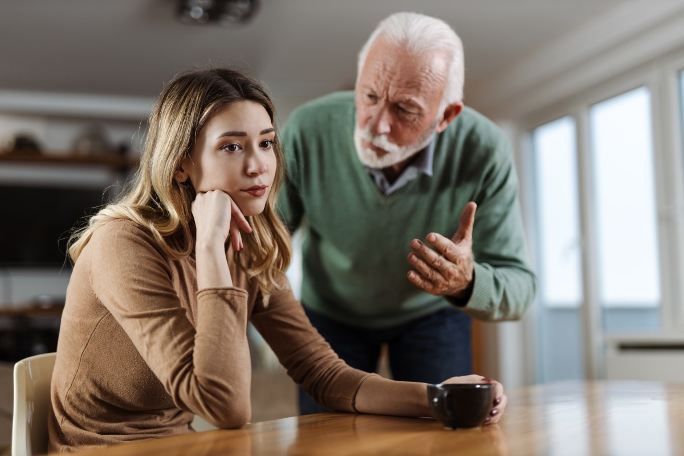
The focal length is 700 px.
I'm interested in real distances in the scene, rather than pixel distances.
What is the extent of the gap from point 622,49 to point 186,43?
8.70 feet

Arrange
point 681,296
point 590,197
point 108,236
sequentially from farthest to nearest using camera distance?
point 590,197 → point 681,296 → point 108,236

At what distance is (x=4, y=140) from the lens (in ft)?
19.3

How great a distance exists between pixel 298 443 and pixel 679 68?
362cm

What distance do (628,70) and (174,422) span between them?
3.72 metres

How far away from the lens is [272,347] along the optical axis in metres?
1.32

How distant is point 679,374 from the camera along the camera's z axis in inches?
137

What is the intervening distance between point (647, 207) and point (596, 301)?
28.1 inches

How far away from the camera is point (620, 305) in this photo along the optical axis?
13.9 ft

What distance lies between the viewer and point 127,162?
233 inches

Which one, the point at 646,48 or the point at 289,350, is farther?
the point at 646,48

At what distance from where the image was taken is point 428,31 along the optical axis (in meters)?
1.63

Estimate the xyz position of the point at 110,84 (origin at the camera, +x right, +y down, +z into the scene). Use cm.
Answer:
(-179, -111, 544)

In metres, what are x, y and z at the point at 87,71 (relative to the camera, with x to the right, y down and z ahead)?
(-1.84, -1.13, 5.10)

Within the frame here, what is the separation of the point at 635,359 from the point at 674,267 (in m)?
0.53

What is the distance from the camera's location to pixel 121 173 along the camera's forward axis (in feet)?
20.1

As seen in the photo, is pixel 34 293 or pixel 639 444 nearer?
pixel 639 444

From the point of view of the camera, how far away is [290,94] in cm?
563

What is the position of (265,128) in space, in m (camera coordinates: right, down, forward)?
(-0.13, -0.17, 1.23)

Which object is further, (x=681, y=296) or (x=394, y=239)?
(x=681, y=296)

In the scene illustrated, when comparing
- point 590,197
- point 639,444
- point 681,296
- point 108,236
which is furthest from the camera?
point 590,197

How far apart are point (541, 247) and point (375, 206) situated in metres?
3.54

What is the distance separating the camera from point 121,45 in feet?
14.8
